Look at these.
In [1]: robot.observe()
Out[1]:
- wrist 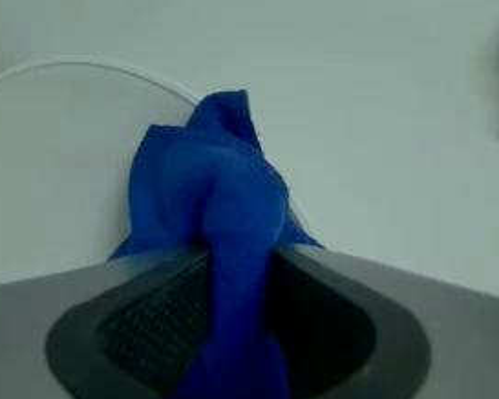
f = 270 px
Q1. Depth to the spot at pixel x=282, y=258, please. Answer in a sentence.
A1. The spot at pixel x=282, y=258 is at a depth of 103 mm.

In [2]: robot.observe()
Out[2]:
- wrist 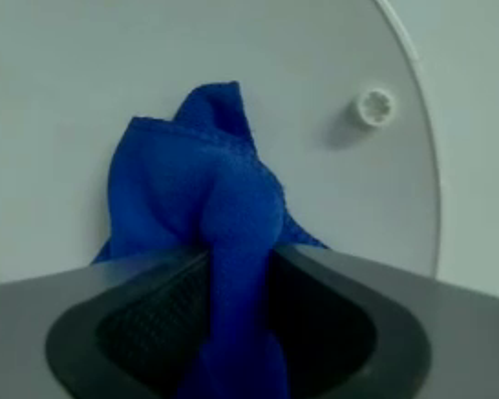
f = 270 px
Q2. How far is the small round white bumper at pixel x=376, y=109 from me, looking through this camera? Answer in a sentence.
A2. The z-distance from the camera to the small round white bumper at pixel x=376, y=109 is 99 mm.

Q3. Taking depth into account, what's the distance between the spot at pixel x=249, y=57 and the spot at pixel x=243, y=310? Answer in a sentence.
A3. The distance separating the spot at pixel x=249, y=57 and the spot at pixel x=243, y=310 is roughly 104 mm.

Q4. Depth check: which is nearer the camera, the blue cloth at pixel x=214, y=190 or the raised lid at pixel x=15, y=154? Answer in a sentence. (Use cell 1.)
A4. The nearer to the camera, of the blue cloth at pixel x=214, y=190 and the raised lid at pixel x=15, y=154, is the blue cloth.

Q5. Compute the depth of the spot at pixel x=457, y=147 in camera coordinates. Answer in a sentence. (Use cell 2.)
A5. From where the picture was taken, the spot at pixel x=457, y=147 is about 104 mm away.

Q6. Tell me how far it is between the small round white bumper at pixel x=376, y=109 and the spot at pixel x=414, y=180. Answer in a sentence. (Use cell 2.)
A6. The spot at pixel x=414, y=180 lies at a distance from the small round white bumper at pixel x=376, y=109 of about 33 mm.

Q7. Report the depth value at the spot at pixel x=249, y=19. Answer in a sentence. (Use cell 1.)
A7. Measured from the camera, the spot at pixel x=249, y=19 is 338 mm away.

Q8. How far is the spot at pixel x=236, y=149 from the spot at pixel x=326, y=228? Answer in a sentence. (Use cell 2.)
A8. distance from the spot at pixel x=236, y=149 to the spot at pixel x=326, y=228 is roughly 49 mm

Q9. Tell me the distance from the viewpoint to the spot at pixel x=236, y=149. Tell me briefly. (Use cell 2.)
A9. The spot at pixel x=236, y=149 sits 111 mm from the camera.

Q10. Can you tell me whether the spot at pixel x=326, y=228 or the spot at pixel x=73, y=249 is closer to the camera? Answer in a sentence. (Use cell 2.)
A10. In the comparison between the spot at pixel x=326, y=228 and the spot at pixel x=73, y=249, the closer to the camera is the spot at pixel x=326, y=228.

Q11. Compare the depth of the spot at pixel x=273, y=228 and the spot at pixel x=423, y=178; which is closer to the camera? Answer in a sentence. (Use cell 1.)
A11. Weighing the spot at pixel x=273, y=228 against the spot at pixel x=423, y=178 for camera distance, the nearer is the spot at pixel x=273, y=228.

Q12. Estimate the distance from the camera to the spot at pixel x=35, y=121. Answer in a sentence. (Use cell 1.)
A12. The range from the camera to the spot at pixel x=35, y=121 is 144 mm.

